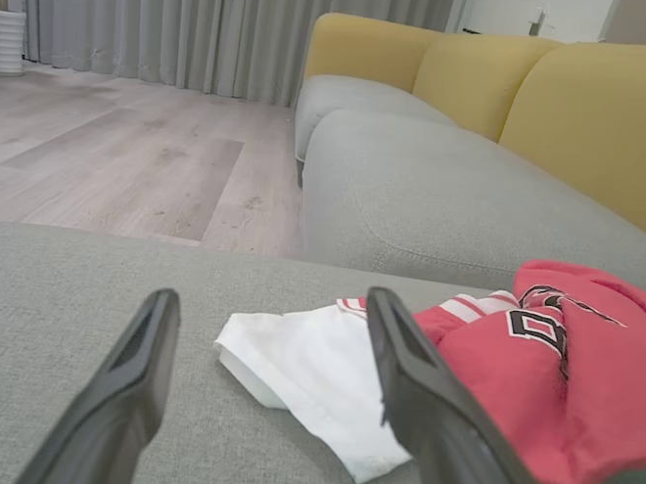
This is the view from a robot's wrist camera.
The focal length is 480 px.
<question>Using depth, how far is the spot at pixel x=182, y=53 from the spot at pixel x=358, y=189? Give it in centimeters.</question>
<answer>About 301.1 centimeters</answer>
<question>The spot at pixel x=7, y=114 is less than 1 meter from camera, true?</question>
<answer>No</answer>
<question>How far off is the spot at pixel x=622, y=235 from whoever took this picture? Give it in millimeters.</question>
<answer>About 807 millimeters</answer>
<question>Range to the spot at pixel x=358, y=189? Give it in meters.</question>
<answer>About 0.807 meters</answer>
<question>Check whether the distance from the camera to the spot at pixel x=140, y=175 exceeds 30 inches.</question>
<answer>Yes</answer>
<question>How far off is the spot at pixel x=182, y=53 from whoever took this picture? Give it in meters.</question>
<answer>About 3.343 meters</answer>
